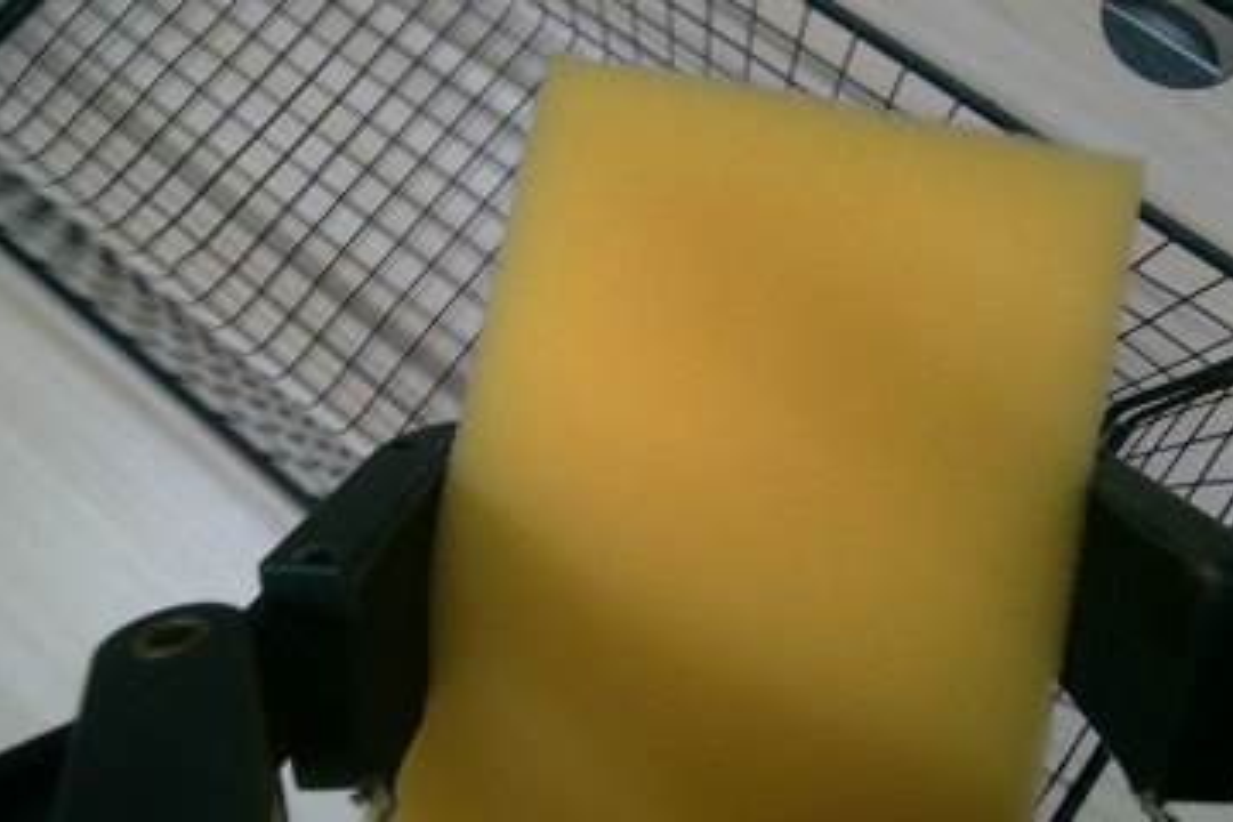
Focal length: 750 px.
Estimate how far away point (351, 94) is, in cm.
24.3
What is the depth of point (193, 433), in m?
0.22
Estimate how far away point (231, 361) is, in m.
0.23
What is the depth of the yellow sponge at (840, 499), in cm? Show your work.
Physical span ≈ 6.6 cm
Endpoints: (462, 435), (1076, 539)
Apparent span = √((1076 - 462)² + (539 - 435)²) = 623 px
Distance from the camera = focal length × physical span / apparent span = 750 × 6.6 / 623 = 7.9 cm
